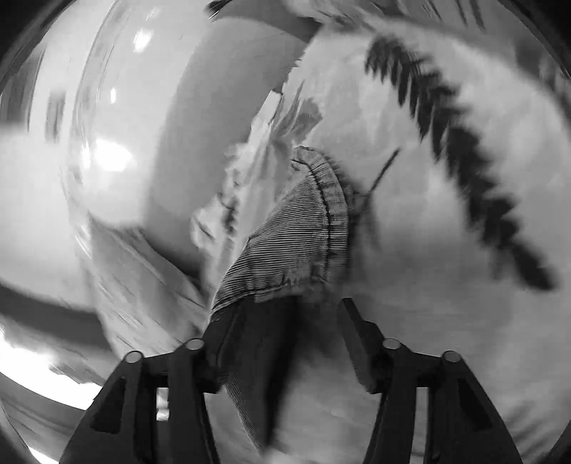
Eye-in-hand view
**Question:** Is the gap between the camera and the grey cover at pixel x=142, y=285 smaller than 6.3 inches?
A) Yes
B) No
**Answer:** B

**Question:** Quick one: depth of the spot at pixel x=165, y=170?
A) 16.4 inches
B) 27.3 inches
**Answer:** A

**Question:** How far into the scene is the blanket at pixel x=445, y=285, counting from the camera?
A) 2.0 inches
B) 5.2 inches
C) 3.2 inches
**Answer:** C

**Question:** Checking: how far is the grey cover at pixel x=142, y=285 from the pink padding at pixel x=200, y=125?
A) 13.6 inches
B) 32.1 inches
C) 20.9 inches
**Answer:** A

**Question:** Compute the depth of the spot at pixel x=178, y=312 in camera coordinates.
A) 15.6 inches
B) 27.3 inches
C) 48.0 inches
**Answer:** A

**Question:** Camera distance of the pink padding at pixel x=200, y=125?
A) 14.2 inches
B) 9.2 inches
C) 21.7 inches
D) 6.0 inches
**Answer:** A

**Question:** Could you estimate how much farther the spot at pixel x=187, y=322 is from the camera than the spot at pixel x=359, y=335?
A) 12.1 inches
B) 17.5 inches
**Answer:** A

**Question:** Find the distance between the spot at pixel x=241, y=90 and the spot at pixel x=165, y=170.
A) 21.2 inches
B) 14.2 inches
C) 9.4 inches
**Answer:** C

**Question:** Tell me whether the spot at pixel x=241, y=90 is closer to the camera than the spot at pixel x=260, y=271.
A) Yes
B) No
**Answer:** B

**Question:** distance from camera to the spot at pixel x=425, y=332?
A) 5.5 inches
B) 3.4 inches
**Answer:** B

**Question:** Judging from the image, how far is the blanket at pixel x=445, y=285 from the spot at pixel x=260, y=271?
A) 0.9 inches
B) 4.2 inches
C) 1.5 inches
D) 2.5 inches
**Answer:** B

